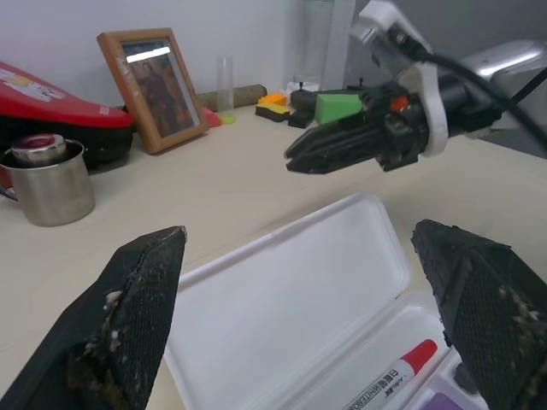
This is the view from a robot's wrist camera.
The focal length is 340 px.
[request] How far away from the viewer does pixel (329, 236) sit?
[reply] Roughly 25.3 centimeters.
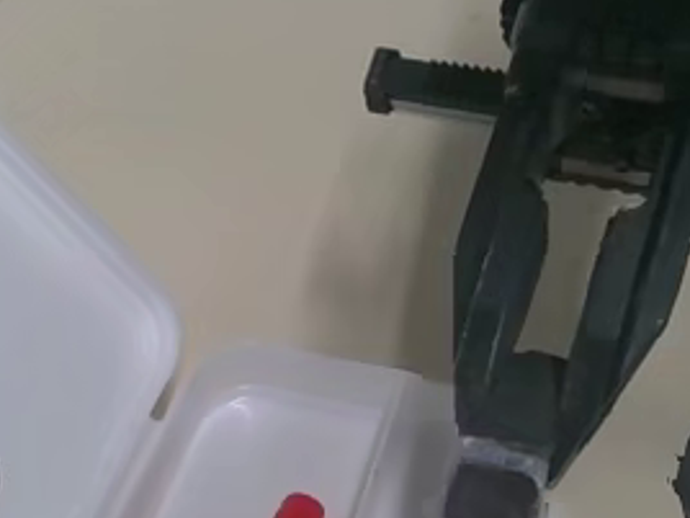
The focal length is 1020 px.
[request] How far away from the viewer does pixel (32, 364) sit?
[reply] Roughly 21.1 centimeters.
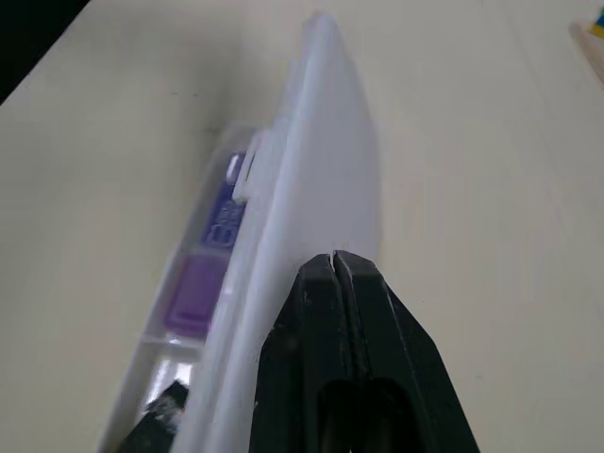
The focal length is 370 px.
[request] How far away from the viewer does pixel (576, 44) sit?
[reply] Roughly 38.9 centimeters.
